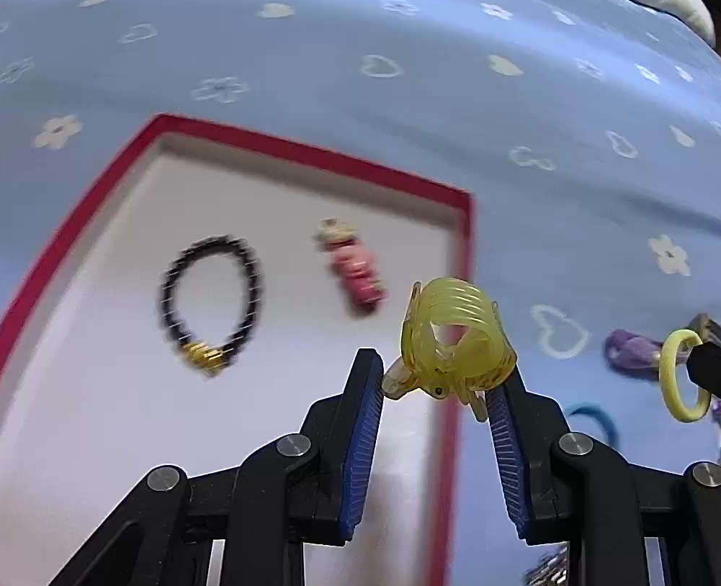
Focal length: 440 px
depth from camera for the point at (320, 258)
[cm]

24.4 centimetres

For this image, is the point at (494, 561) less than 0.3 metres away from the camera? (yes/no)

yes

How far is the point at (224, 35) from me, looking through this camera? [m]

0.351 metres

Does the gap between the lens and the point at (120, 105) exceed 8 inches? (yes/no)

yes

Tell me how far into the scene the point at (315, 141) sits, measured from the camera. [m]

0.293 metres

